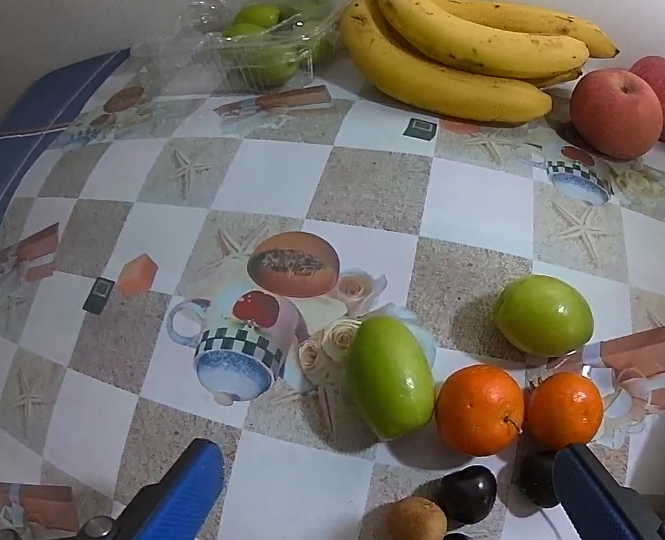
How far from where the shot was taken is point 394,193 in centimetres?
23.6

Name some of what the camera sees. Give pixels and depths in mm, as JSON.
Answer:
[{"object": "small brown fruit", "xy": [417, 524], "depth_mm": 132}]

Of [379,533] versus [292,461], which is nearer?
[379,533]

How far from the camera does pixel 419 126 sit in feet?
0.869

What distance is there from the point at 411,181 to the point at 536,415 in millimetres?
154

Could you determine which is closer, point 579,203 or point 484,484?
point 484,484

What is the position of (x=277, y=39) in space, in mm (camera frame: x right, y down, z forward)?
(-48, -181, 272)

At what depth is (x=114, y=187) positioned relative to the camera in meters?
0.275

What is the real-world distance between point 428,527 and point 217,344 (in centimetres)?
13.9

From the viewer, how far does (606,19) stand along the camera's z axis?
256 millimetres

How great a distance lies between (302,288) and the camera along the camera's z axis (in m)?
0.215

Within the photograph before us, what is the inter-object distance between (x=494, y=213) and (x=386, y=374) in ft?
0.413

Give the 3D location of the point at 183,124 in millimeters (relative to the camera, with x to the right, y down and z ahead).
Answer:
(-124, -122, 300)

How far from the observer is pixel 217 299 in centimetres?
21.9

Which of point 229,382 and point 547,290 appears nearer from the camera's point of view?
point 547,290

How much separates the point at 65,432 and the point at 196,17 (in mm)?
397

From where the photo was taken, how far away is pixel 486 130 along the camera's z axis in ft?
0.859

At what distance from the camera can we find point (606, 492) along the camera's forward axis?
0.215 feet
